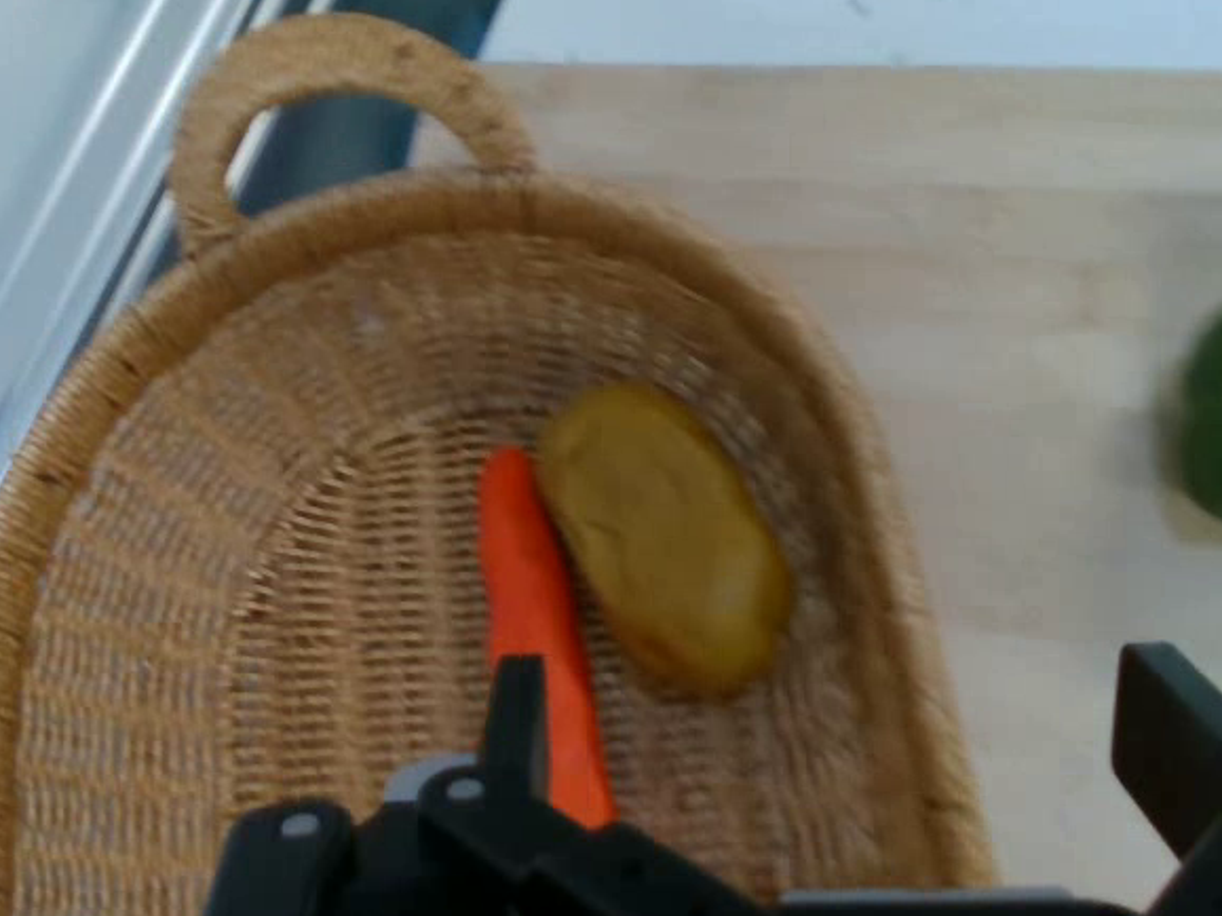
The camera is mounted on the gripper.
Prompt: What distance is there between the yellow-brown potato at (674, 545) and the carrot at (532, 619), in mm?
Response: 49

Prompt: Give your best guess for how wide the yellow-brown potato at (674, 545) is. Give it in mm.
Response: 48

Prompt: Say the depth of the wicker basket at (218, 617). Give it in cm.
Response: 41.3

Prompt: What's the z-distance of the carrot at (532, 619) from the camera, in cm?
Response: 35.3

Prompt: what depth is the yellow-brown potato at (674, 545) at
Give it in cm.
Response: 33.2

